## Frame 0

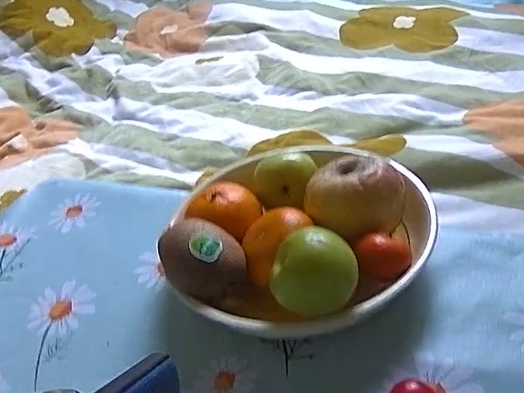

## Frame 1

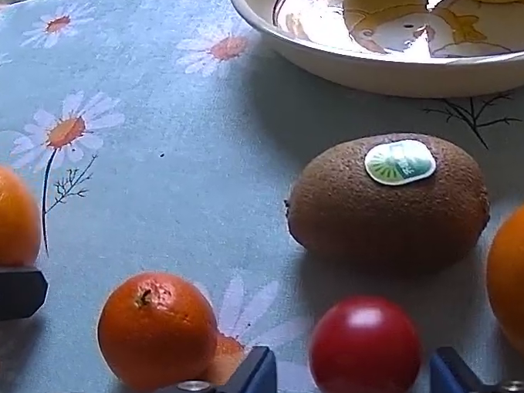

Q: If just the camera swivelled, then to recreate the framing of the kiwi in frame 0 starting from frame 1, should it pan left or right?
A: right
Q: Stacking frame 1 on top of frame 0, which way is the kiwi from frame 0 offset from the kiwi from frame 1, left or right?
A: left
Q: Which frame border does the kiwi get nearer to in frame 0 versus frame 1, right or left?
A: left
